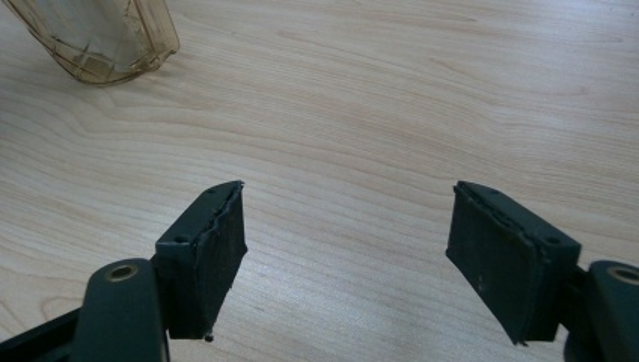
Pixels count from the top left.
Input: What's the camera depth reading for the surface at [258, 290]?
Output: roughly 5.8 inches
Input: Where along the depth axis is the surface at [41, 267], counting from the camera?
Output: roughly 6.3 inches
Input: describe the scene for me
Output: A light wood-grain surface fills most of the view, with two black gripper fingers coming in from the lower left and lower right. A see-through amber container is partly visible at the top left. Nothing is between the fingers.
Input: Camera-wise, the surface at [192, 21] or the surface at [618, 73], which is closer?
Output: the surface at [618, 73]
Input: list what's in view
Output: Black gripper fingers, transparent amber container, wood-grain surface
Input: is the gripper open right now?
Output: Yes, it's open.
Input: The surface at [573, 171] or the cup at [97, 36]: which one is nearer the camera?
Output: the surface at [573, 171]
